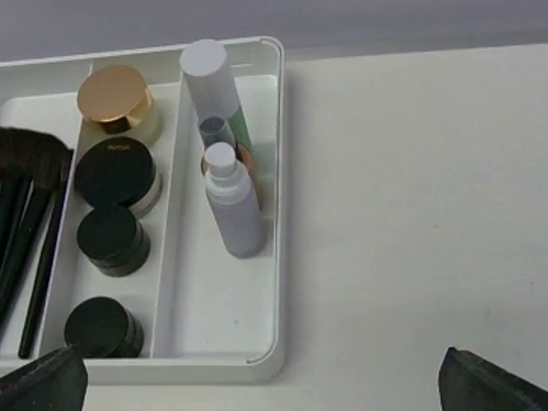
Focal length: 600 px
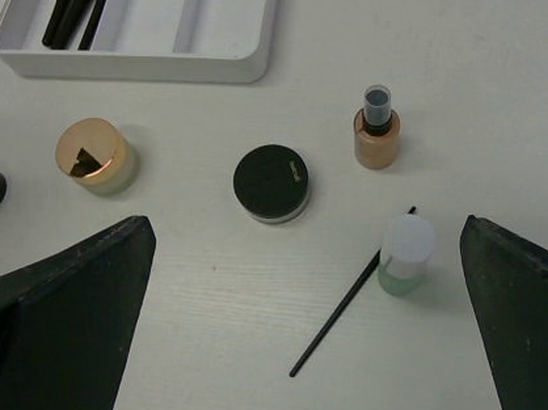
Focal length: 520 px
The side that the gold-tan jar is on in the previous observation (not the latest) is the left.
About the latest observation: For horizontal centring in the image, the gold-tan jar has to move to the right.
